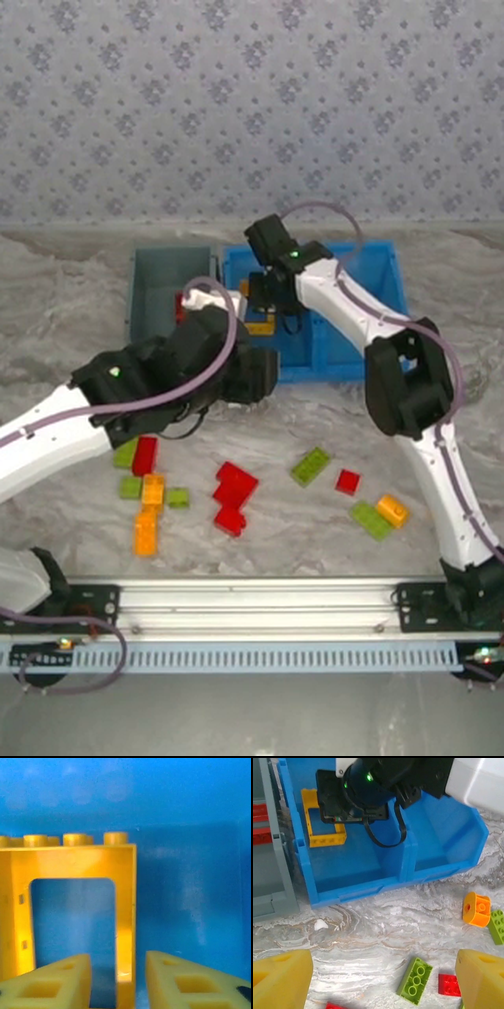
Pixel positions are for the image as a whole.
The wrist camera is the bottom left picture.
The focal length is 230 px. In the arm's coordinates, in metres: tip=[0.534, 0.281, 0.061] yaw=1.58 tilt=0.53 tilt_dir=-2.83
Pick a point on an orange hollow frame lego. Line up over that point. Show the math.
Orange hollow frame lego: at (51, 910)
Going straight down, the gripper lands at: (124, 950)
Error right in the picture: about -0.042 m
Error up in the picture: about 0.018 m
Picture right, in the arm's axes = (cos(yaw), sin(yaw)) = (cos(1.58), sin(1.58)) = (-0.009, 1.000)
Picture up, in the arm's axes = (-sin(yaw), cos(yaw)) = (-1.000, -0.009)
Move = error right * picture right + error up * picture up = -0.042 * (-0.009, 1.000) + 0.018 * (-1.000, -0.009) = (-0.018, -0.042) m
Target = tip + move = (0.534, 0.281) + (-0.018, -0.042) = (0.516, 0.239) m
Distance to move = sqrt((-0.018)^2 + (-0.042)^2) = 0.046 m
Lined up before moving (within 0.02 m)? 0.046 >= 0.02, so no
